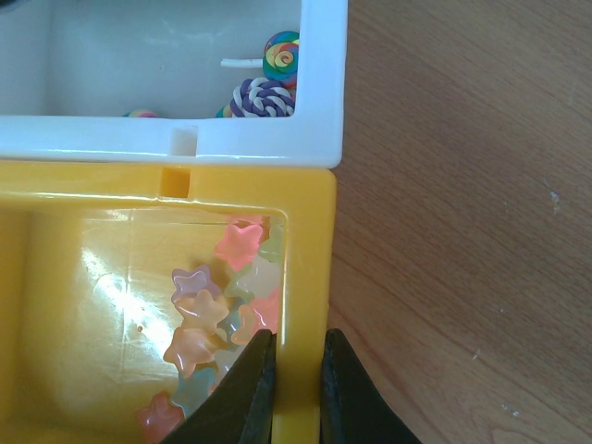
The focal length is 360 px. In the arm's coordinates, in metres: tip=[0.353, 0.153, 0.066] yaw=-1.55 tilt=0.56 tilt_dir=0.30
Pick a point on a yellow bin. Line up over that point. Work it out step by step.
Yellow bin: at (95, 235)
Going straight down, the gripper lands at: (300, 349)
Offset right in the image ≈ -0.103 m
Offset up in the image ≈ 0.032 m
Image right, in the arm's axes = (cos(yaw), sin(yaw)) = (cos(-1.55), sin(-1.55)) = (0.021, -1.000)
Image up, in the arm's axes = (-sin(yaw), cos(yaw)) = (1.000, 0.021)
Move = offset right × image right + offset up × image up = -0.103 × (0.021, -1.000) + 0.032 × (1.000, 0.021) = (0.030, 0.104) m
Target = tip + move = (0.353, 0.153) + (0.030, 0.104) = (0.383, 0.257) m
Distance to move = √(0.030² + 0.104²) = 0.108 m
Already lined up (within 0.02 m)? 0.108 ≥ 0.02, so no
